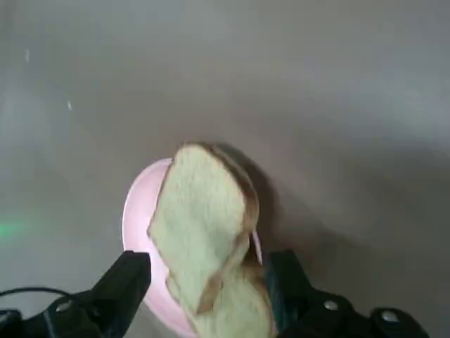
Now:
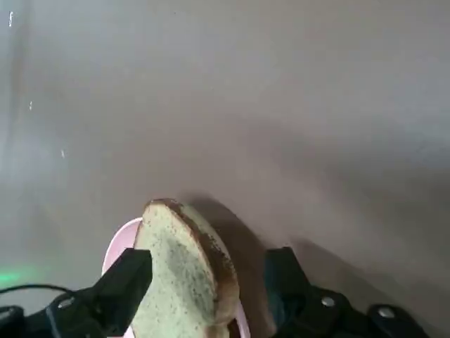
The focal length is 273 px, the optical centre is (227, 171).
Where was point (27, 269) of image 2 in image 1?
[33, 217]
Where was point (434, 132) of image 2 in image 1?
[406, 97]
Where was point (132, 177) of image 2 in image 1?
[152, 129]
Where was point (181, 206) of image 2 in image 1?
[213, 147]
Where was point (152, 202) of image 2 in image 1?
[185, 144]
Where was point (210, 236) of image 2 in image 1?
[239, 170]
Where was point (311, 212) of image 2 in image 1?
[312, 155]
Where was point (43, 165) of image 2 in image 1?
[50, 119]
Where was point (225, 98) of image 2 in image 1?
[245, 62]
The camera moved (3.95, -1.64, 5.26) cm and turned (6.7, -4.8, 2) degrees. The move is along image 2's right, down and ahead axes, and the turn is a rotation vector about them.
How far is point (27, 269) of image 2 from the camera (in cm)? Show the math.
Same point in image 1: (33, 217)
Lens distortion: small
With the camera's turn undone = (33, 217) rotated by (-6.7, 4.8, -2) degrees = (63, 253)
Parallax in x = 63 - 27 = 36 px
Pixels from centre = 63 - 227 = -164 px
Depth = (focal length * move right - pixels from centre * move ahead) / parallax = (273 * 3.95 - (-164) * 5.26) / 36 = (1078.35 - (-862.64)) / 36 = 1940.99 / 36 = 53.9 cm
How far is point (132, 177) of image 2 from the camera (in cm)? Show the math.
Same point in image 1: (152, 129)
Lens distortion: small
With the camera's turn undone = (152, 129) rotated by (-6.7, 4.8, -2) degrees = (176, 164)
Parallax in x = 176 - 132 = 44 px
Pixels from centre = 176 - 227 = -51 px
Depth = (focal length * move right - pixels from centre * move ahead) / parallax = (273 * 3.95 - (-51) * 5.26) / 44 = (1078.35 - (-268.26)) / 44 = 1346.61 / 44 = 30.6 cm
